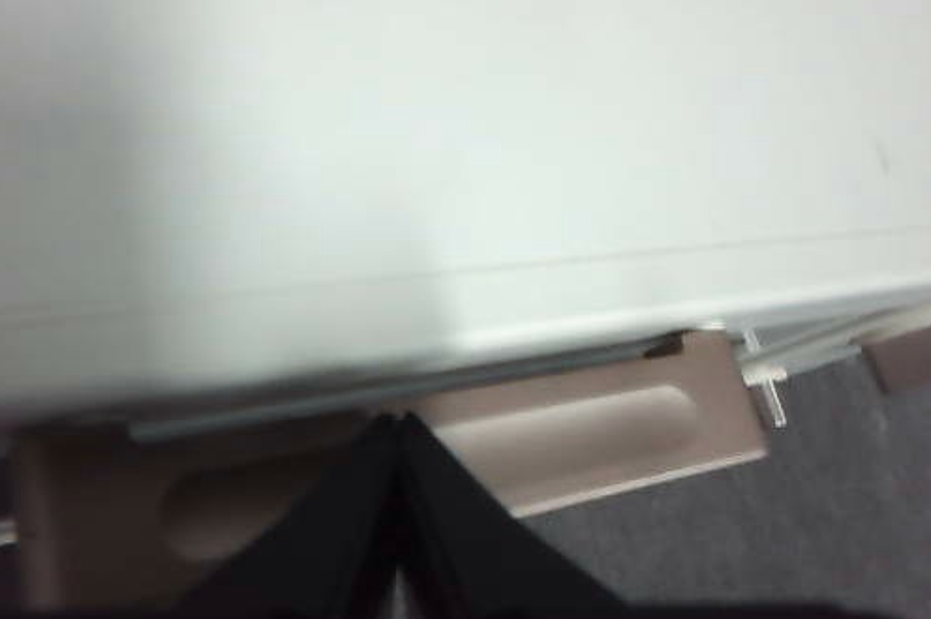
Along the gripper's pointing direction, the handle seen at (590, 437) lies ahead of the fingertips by 27 mm.
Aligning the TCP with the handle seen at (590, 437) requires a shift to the right.
